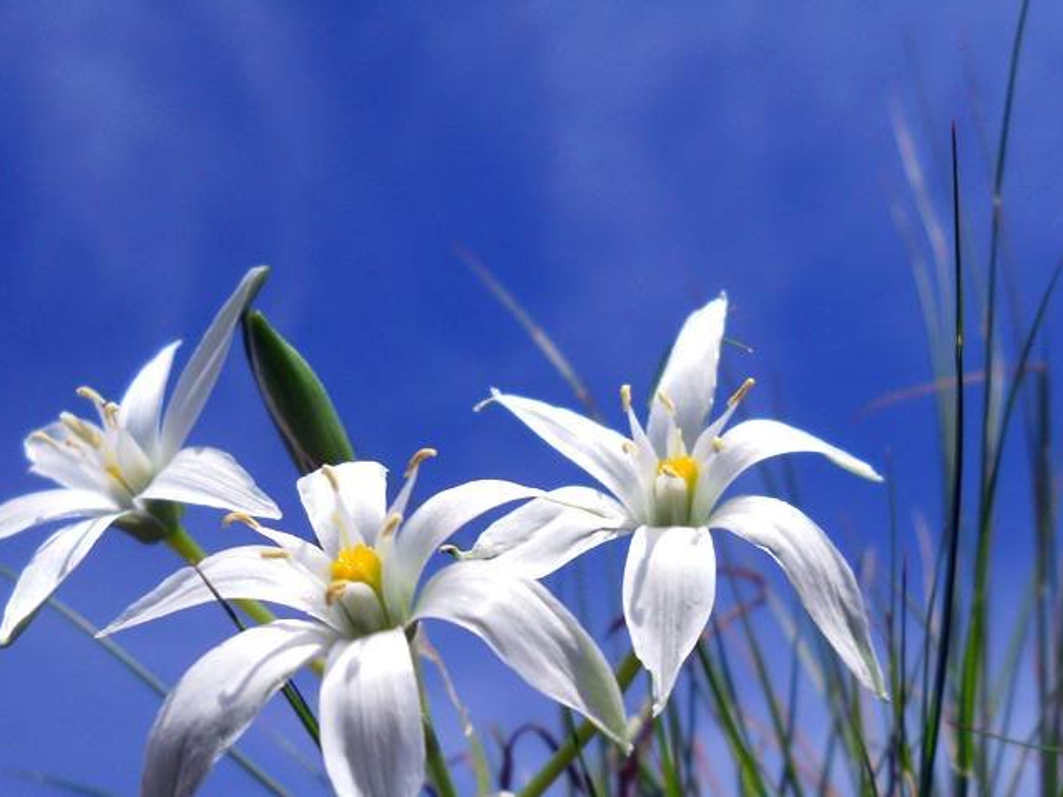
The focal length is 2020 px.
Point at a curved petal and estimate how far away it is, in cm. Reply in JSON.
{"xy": [376, 739], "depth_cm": 15.4}
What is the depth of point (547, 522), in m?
0.176
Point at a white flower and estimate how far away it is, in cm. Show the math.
Pixel: (356, 645)
Endpoints: (151, 729), (535, 585)
Size in pixels = sqrt((535 - 151)^2 + (729 - 585)^2) = 410 px
True size ≈ 3.3 cm
Depth = focal length * true size / size in pixels = 2020 * 3.3 / 410 = 16.3 cm
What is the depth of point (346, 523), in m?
0.177
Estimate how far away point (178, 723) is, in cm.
15.7
